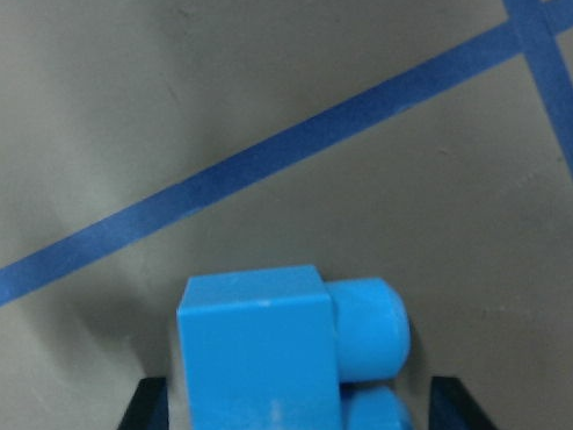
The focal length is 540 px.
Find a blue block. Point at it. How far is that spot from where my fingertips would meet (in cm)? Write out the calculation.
Where the fingertips would meet: at (303, 396), depth ~ 16.0 cm
Blue block: at (273, 339), depth ~ 12.7 cm
Ahead = object depth - fingertip depth = 12.7 - 16.0 = -3.3 cm
Right of the fingertips ~ -1.0 cm
Down from the fingertips ~ -2.5 cm
Straight-line distance = sqrt(ahead**2 + right**2 + down**2) = sqrt((-3.3)**2 + (-1.0)**2 + (-2.5)**2) = 4.3 cm
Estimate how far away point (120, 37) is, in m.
0.149
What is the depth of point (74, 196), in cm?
15.5
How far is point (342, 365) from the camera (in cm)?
13.2
